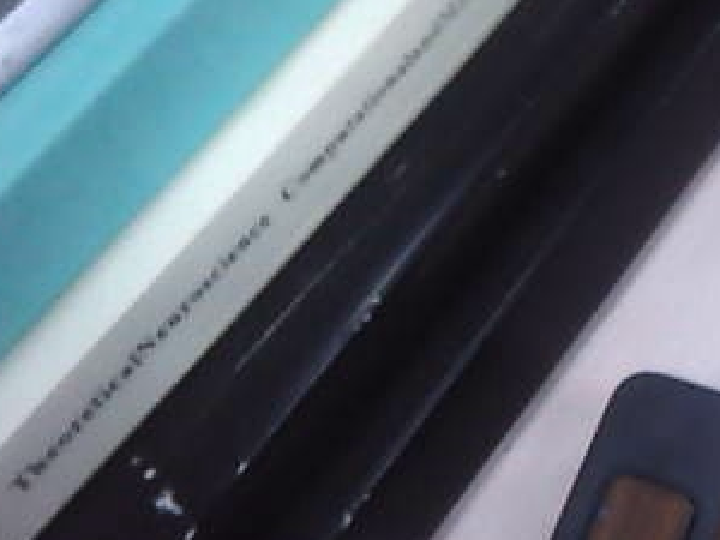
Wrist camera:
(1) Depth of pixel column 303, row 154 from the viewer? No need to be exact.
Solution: 18 centimetres.
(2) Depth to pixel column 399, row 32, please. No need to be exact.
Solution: 19 centimetres.
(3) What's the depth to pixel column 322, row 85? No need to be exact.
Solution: 18 centimetres.
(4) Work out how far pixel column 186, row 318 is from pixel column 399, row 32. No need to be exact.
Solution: 6 centimetres.
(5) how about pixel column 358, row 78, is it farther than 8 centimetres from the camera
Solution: Yes.
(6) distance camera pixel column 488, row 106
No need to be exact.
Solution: 19 centimetres.
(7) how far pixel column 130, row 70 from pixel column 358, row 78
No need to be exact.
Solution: 4 centimetres.
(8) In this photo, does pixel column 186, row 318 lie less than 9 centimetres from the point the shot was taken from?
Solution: No.
